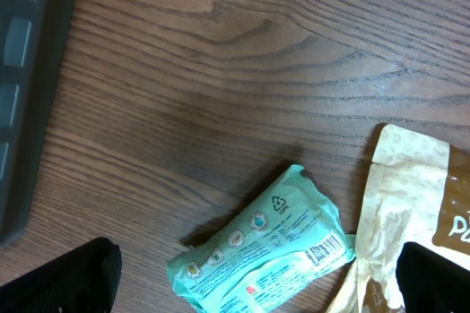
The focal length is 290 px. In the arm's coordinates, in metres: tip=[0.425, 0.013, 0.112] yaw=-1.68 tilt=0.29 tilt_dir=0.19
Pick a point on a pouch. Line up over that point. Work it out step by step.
Pouch: at (442, 233)
Spot straight below the gripper: (268, 169)
Gap right in the picture: about 0.106 m
Gap up in the picture: about -0.027 m
Picture right, in the arm's axes = (cos(yaw), sin(yaw)) = (cos(-1.68), sin(-1.68)) = (-0.109, -0.994)
Picture up, in the arm's axes = (-sin(yaw), cos(yaw)) = (0.994, -0.109)
Move = gap right * picture right + gap up * picture up = 0.106 * (-0.109, -0.994) + (-0.027) * (0.994, -0.109) = (-0.038, -0.102) m
New position = tip + move = (0.425, 0.013) + (-0.038, -0.102) = (0.387, -0.089) m
Length of the move = sqrt((-0.038)^2 + (-0.102)^2) = 0.109 m
Lined up before the move (within 0.02 m)? 0.109 >= 0.02, so no
